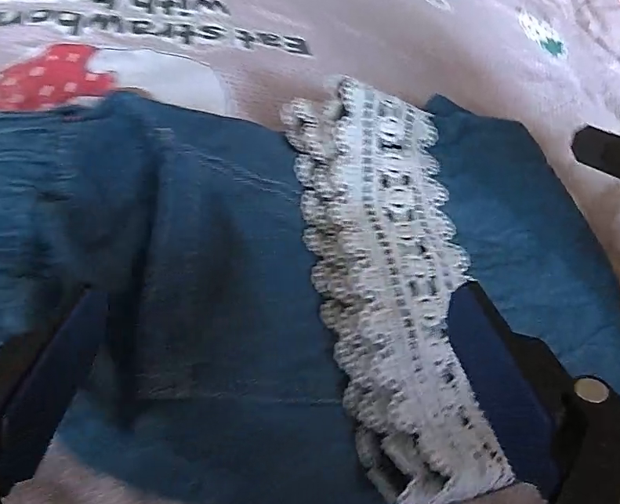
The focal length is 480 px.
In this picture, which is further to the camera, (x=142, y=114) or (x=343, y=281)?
(x=343, y=281)

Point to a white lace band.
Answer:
(382, 259)

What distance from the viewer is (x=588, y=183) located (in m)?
0.337

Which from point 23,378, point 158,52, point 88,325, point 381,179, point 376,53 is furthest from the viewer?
point 376,53

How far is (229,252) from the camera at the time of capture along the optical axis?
0.592ft

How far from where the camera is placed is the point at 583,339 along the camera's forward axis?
0.232 metres

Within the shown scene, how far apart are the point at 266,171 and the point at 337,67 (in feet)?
0.468

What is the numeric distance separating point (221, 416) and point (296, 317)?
5.1 cm

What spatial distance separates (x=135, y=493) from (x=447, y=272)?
16.1cm

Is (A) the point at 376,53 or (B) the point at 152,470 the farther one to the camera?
(A) the point at 376,53

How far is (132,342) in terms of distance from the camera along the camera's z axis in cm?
13.7

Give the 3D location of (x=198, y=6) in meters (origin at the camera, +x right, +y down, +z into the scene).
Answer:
(-0.079, -0.175, 0.307)

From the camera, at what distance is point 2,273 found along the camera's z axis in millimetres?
125

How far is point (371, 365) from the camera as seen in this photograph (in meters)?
0.182

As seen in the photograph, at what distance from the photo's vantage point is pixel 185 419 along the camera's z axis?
0.138 metres

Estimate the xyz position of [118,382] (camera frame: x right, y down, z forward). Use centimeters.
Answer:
(-5.5, 4.0, 13.1)

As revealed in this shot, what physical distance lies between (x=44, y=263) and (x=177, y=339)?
4.7 centimetres

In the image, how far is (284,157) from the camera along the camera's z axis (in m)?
0.228
